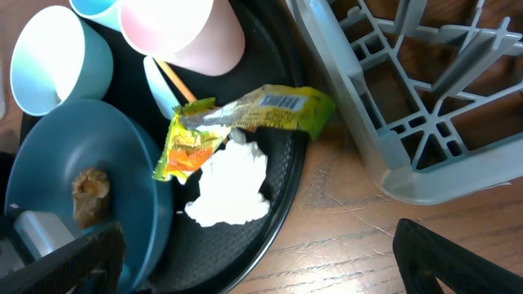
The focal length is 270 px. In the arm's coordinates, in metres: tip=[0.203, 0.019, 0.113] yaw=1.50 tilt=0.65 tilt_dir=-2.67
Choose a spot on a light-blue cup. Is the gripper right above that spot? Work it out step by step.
Light-blue cup: at (62, 56)
Spot straight below the gripper: (316, 207)
Gap right in the image ≈ -0.300 m
Gap up in the image ≈ 0.166 m
Image right, in the arm's axes = (cos(yaw), sin(yaw)) = (cos(1.50), sin(1.50)) = (0.071, 0.997)
Image up, in the arm's axes = (-sin(yaw), cos(yaw)) = (-0.997, 0.071)
Move = gap right × image right + gap up × image up = -0.300 × (0.071, 0.997) + 0.166 × (-0.997, 0.071) = (-0.187, -0.287) m
Target = tip + move = (0.203, 0.019) + (-0.187, -0.287) = (0.016, -0.268) m
Distance to move = √((-0.187)² + (-0.287)²) = 0.343 m
Lined up (within 0.02 m)? 0.343 ≥ 0.02, so no
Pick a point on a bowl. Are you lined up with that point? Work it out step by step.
Bowl: at (84, 137)
Spot straight below the gripper: (316, 207)
Gap right in the image ≈ -0.245 m
Gap up in the image ≈ 0.064 m
Image right, in the arm's axes = (cos(yaw), sin(yaw)) = (cos(1.50), sin(1.50)) = (0.071, 0.997)
Image up, in the arm's axes = (-sin(yaw), cos(yaw)) = (-0.997, 0.071)
Move = gap right × image right + gap up × image up = -0.245 × (0.071, 0.997) + 0.064 × (-0.997, 0.071) = (-0.081, -0.240) m
Target = tip + move = (0.203, 0.019) + (-0.081, -0.240) = (0.122, -0.221) m
Distance to move = √((-0.081)² + (-0.240)²) = 0.253 m
Lined up (within 0.02 m)? 0.253 ≥ 0.02, so no
